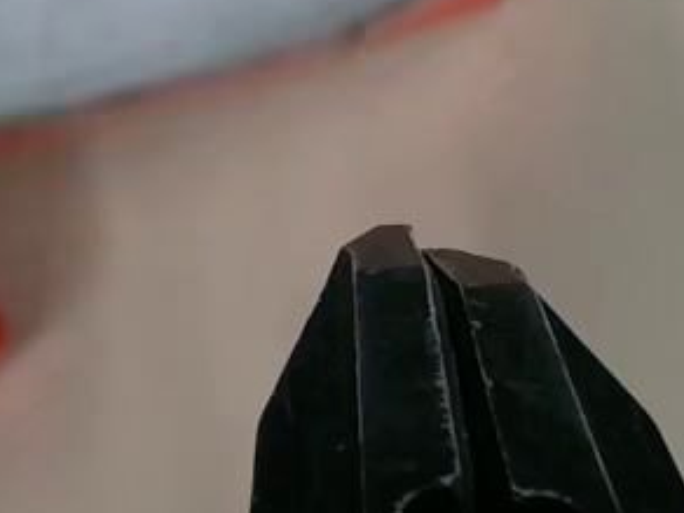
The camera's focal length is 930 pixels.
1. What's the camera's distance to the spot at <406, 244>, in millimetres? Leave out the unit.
87
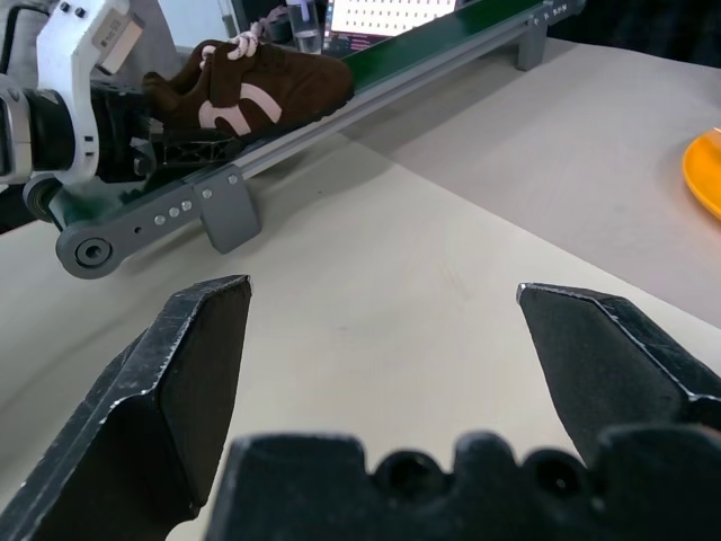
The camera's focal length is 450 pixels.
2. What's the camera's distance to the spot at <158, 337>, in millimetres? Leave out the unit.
67
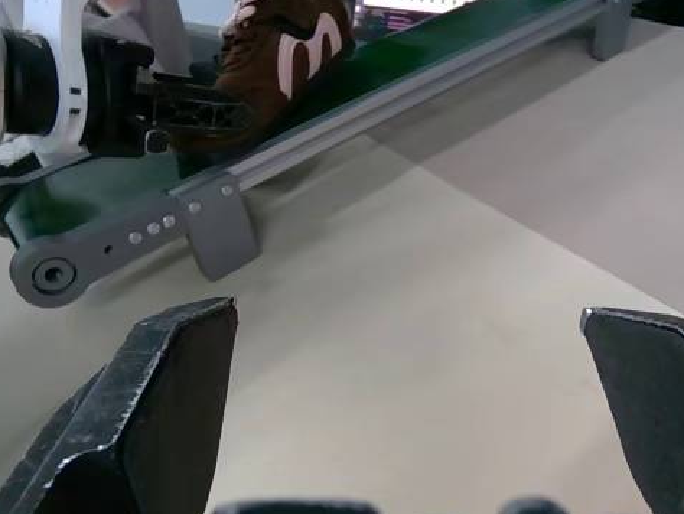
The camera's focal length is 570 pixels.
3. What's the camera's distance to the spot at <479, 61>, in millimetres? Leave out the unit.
488
